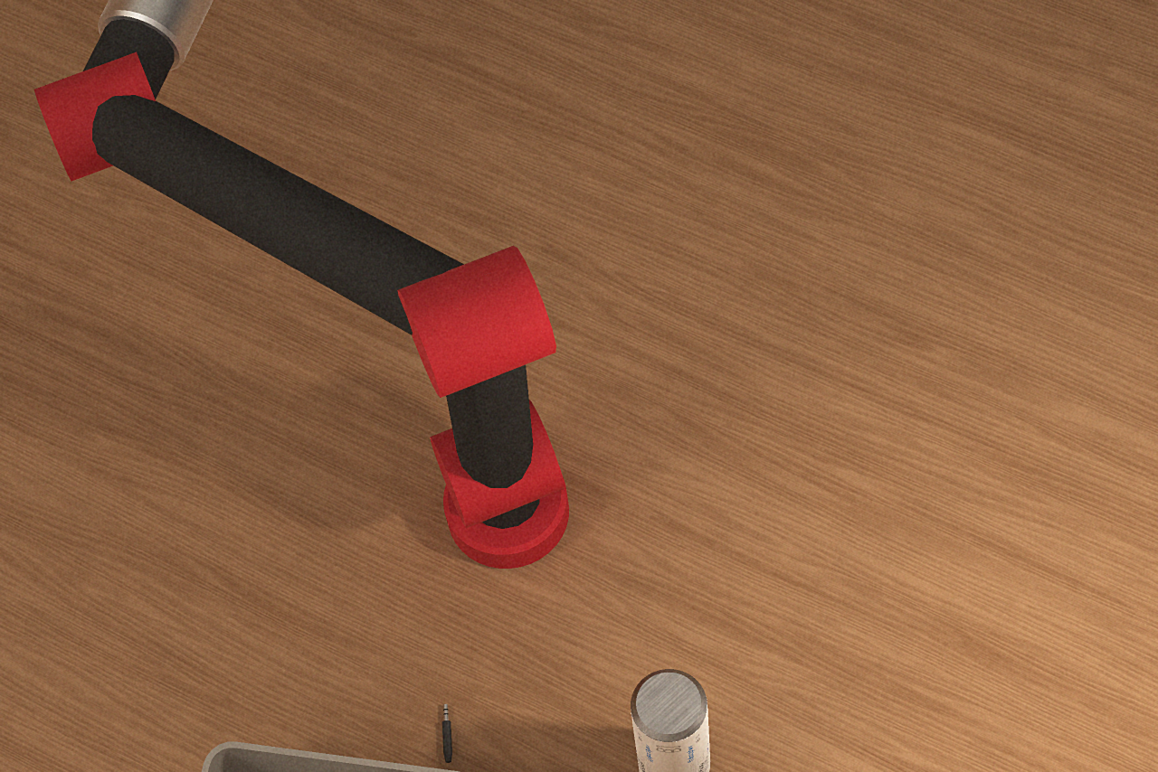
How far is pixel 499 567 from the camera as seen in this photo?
5.935 feet

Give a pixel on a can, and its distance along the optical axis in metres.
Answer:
(670, 723), 1.607 metres

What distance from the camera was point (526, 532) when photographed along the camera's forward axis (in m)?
1.79

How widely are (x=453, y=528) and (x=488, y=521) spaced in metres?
0.03

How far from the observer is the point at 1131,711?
1729 mm

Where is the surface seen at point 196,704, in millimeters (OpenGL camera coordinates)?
(-290, -242, -1780)

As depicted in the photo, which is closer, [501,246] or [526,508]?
[526,508]

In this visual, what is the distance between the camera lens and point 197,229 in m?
1.98

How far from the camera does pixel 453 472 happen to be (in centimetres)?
171.5

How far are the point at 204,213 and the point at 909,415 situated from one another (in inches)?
23.06

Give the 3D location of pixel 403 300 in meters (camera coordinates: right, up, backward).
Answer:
(-0.109, 0.053, -1.461)

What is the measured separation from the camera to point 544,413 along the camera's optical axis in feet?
6.15

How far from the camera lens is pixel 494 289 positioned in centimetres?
145.3

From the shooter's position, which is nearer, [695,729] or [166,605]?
[695,729]

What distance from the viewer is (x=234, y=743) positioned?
1.68 meters

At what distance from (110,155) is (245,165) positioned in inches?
5.48

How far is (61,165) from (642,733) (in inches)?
30.14

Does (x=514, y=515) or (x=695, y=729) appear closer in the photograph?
(x=695, y=729)
